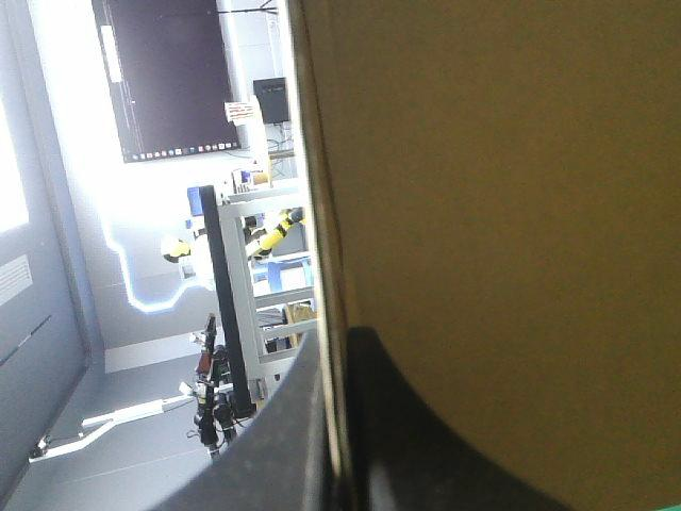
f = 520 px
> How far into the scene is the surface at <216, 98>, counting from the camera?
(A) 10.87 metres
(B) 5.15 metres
(B)
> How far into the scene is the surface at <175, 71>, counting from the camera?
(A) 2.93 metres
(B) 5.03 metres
(B)
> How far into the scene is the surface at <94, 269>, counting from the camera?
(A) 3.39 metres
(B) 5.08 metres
(B)
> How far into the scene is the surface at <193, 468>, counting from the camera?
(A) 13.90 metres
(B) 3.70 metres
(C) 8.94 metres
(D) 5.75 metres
(B)
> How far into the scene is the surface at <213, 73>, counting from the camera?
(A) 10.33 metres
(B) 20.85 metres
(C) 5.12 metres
(C)
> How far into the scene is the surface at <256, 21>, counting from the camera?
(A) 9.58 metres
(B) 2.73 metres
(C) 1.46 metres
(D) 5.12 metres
(D)
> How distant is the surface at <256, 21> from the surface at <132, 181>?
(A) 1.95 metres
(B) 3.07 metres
(A)
